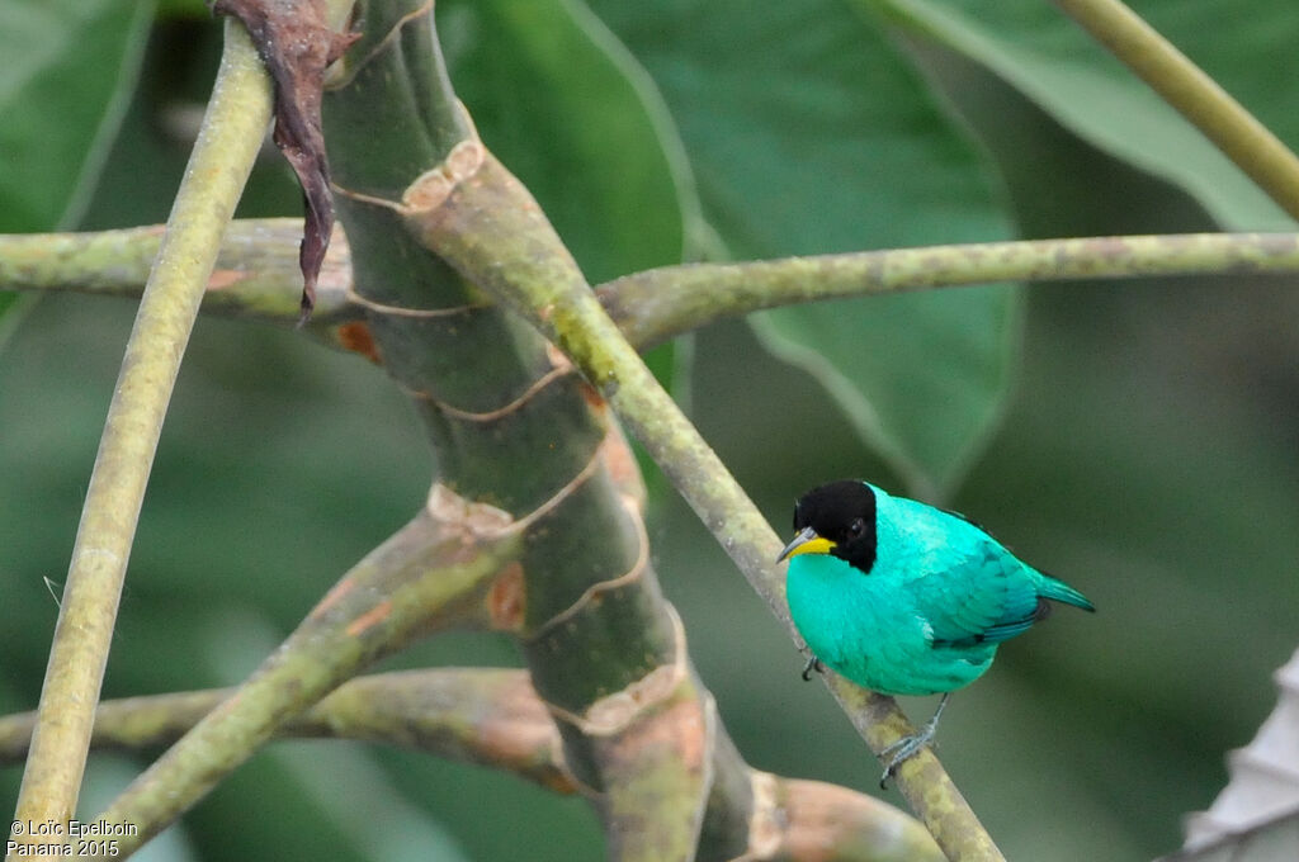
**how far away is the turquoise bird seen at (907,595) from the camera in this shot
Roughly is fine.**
0.84m.

